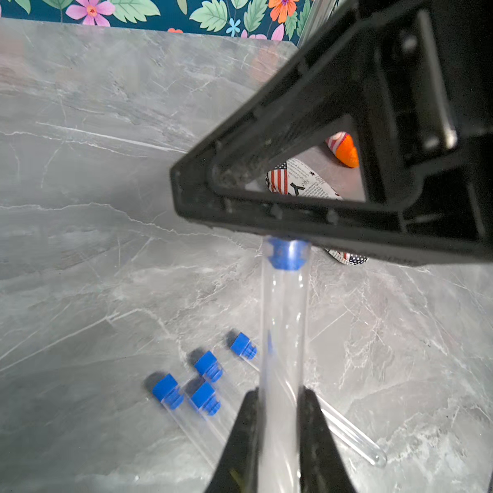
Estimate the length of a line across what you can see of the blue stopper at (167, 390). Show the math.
Actual size: about 2.1 cm
Edge pixels: (159, 381), (180, 404)
Size in the image = sqrt((180 - 159)^2 + (404 - 381)^2) = 31 px
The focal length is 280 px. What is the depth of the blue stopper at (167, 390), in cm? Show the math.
Distance from the camera = focal length * actual size / size in the image = 280 * 2.1 / 31 = 19.0 cm
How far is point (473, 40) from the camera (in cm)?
5.3
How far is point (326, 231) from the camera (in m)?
0.066
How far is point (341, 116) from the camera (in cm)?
9.1
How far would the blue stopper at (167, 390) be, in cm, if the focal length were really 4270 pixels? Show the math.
Distance from the camera = focal length * actual size / size in the image = 4270 * 2.1 / 31 = 289.3 cm
